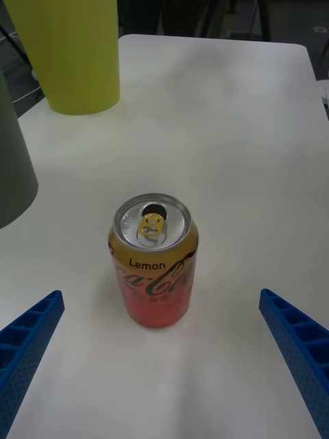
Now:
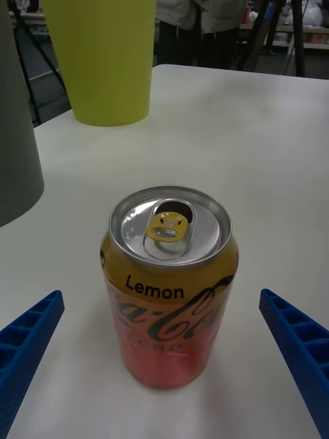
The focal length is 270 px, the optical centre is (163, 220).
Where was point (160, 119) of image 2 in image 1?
[132, 102]
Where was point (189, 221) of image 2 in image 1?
[164, 219]
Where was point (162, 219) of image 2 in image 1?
[146, 219]
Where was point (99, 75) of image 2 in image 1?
[70, 67]
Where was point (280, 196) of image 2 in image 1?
[242, 171]
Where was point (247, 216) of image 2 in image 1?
[215, 192]
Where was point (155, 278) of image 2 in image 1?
[147, 258]
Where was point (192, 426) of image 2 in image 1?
[181, 348]
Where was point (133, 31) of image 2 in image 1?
[98, 21]
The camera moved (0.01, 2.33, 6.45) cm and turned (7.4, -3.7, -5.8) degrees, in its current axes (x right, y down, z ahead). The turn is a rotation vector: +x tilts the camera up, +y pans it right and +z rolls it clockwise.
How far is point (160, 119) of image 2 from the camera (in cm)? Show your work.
Match in image 1: (132, 102)
Lens distortion: small
With the camera's turn undone = (132, 102) rotated by (-7.4, 3.7, 5.8) degrees = (160, 140)
Shift in y = 140 − 119 = 21 px
Pixels from centre = 140 − 220 = -80 px
Depth = (focal length × move down − pixels from centre × move ahead) / shift = (270 × 2.33 − (-80) × 6.45) / 21 = (629.1 − (-516)) / 21 = 1145.1 / 21 = 54.5 cm
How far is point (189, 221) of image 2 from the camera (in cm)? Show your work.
Match in image 1: (164, 219)
Lens distortion: small
With the camera's turn undone = (164, 219) rotated by (-7.4, 3.7, 5.8) degrees = (180, 255)
Shift in y = 255 − 221 = 34 px
Pixels from centre = 255 − 220 = 35 px
Depth = (focal length × move down − pixels from centre × move ahead) / shift = (270 × 2.33 − 35 × 6.45) / 34 = (629.1 − 225.75) / 34 = 403.35 / 34 = 11.9 cm
